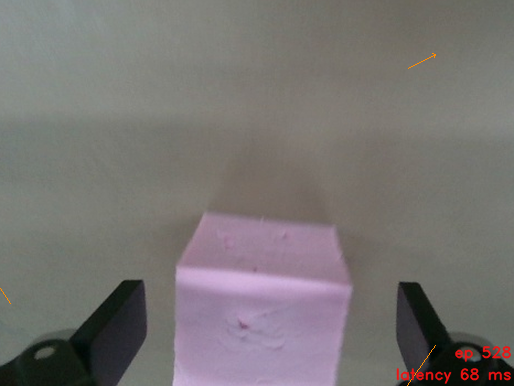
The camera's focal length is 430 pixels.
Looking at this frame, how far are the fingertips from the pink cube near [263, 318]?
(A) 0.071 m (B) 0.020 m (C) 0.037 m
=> (B) 0.020 m
